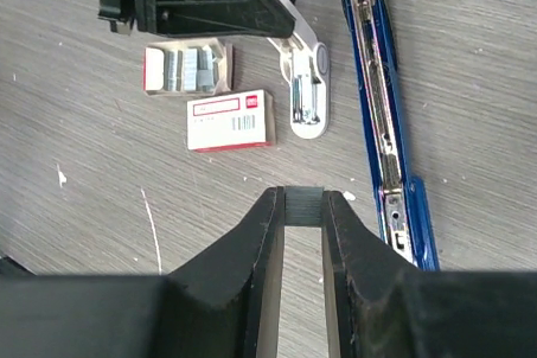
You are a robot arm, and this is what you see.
**the red-and-white cardboard box, width
[m] Format: JSON**
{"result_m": 0.040}

**Depth to the staples, please. [m] Format: JSON**
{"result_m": 0.145}

**Checking: how far is the red-and-white cardboard box from my camera right now? [m] Format: JSON**
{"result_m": 0.346}

